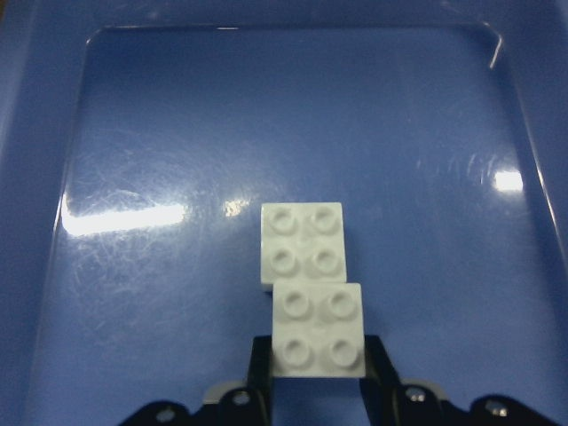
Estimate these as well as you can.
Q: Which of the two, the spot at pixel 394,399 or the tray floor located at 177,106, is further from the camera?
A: tray floor located at 177,106
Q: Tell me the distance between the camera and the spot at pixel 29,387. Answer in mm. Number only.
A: 156
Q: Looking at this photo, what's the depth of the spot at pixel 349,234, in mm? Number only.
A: 179
